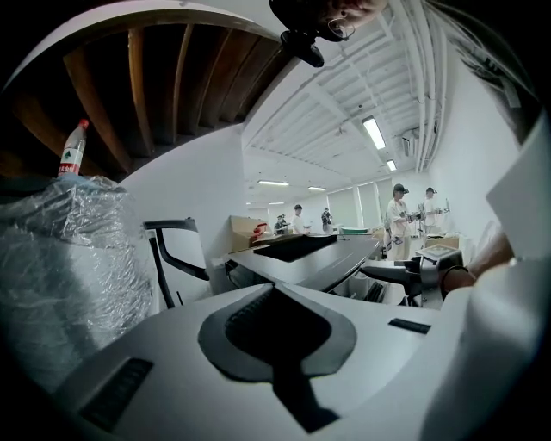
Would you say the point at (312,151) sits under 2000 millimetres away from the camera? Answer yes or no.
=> no
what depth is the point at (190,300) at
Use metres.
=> ~0.689 metres
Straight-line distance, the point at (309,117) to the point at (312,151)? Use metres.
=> ~1.176 metres
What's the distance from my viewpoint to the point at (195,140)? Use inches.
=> ~48.6 inches
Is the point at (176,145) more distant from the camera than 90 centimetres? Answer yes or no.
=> yes
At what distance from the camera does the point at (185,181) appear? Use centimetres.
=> ~120.4 centimetres
